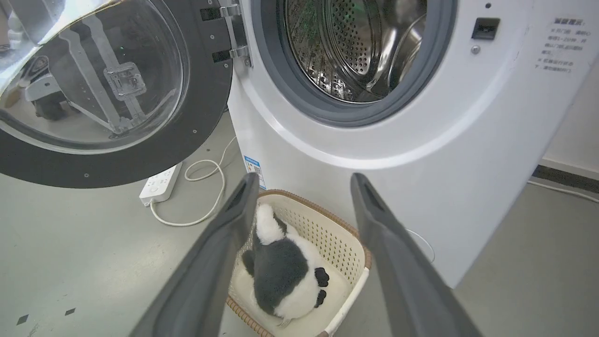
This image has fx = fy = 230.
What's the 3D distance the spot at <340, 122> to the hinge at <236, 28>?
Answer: Just about 11.1 inches.
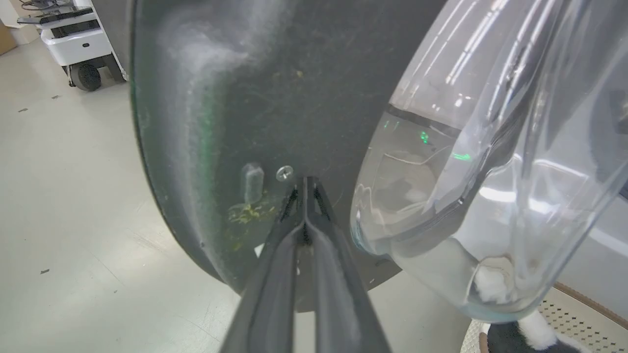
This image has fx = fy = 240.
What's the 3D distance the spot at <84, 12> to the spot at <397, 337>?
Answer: Just about 64.8 inches.
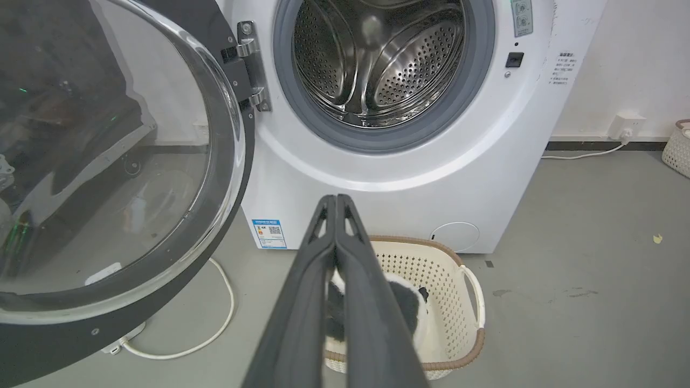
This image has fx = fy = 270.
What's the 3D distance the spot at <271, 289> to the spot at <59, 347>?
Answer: Just about 16.0 inches.
